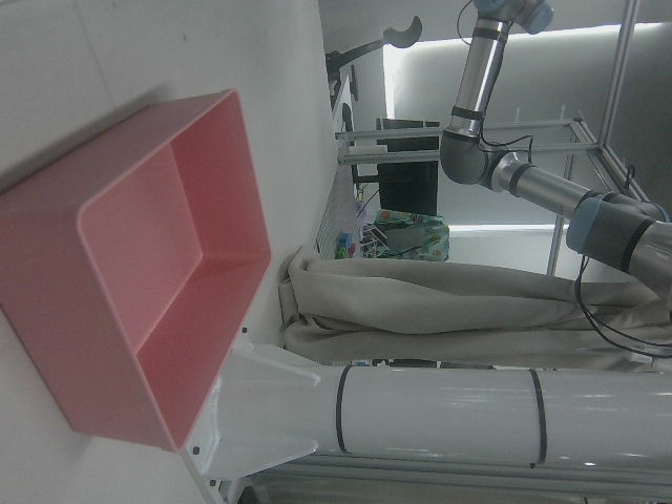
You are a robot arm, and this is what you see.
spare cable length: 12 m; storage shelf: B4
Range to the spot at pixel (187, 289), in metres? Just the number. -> 0.626
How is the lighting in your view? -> The scene is rather dim, with brighter patches on the wall in the background.
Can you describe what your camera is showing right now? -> The view appears turned on its side and shows an open pink box against a pale surface, with a robot arm, a bundle of beige fabric, a white cylindrical part and a metal frame nearby.
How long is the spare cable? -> The spare cable is 12 m long.
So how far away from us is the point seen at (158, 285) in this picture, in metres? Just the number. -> 0.573
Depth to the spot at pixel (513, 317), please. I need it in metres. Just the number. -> 1.024
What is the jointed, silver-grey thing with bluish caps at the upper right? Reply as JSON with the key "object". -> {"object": "robot arm"}
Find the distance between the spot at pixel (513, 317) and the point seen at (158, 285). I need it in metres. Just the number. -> 0.745
